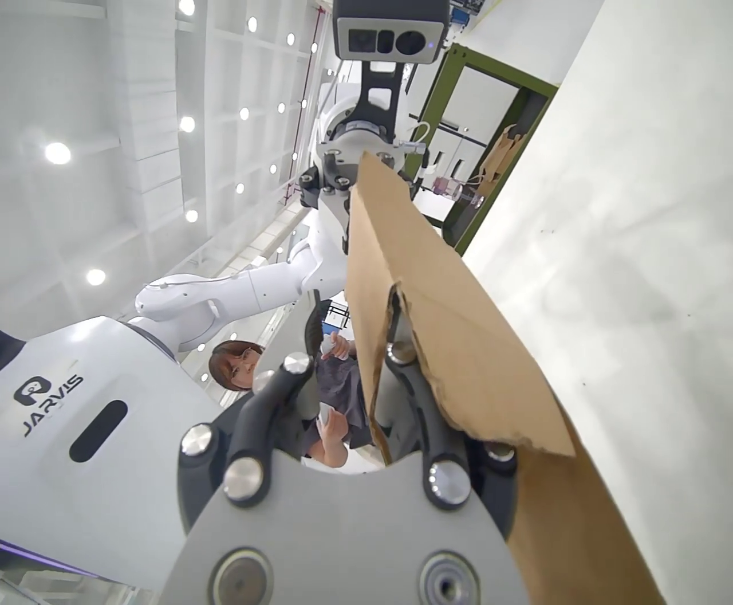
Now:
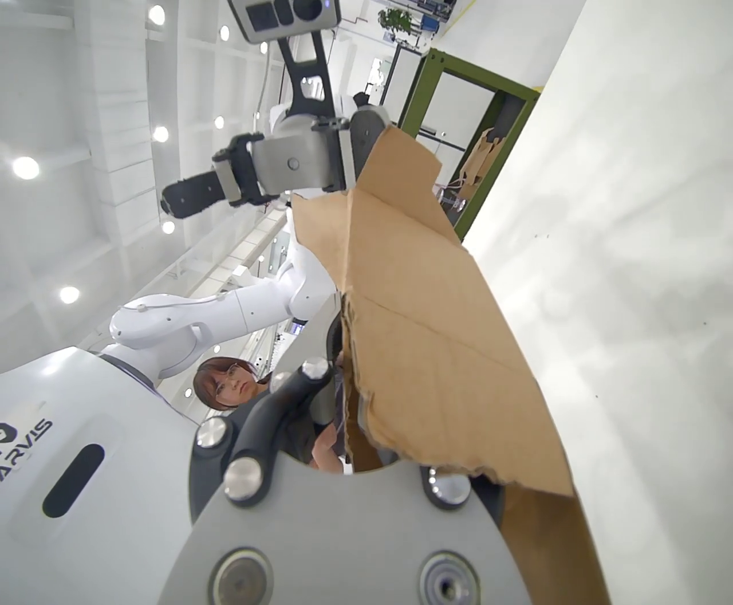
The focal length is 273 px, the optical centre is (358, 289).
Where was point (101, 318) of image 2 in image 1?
[125, 300]
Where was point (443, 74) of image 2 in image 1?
[465, 69]
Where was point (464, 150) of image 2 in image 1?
[485, 146]
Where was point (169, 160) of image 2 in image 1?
[194, 149]
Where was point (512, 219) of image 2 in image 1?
[521, 214]
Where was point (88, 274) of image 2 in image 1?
[114, 258]
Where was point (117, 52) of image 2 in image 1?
[148, 43]
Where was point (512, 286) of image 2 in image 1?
[516, 279]
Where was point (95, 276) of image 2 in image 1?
[121, 259]
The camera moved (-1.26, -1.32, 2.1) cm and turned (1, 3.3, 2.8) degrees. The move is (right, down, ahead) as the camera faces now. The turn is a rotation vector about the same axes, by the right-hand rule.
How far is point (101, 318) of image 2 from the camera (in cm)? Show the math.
In image 1: (125, 300)
Lens distortion: too large to triangulate
Depth by eye ≈ 396.2 cm
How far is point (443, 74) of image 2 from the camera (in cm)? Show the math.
In image 1: (465, 69)
Lens distortion: too large to triangulate
Depth by eye ≈ 73.4 cm
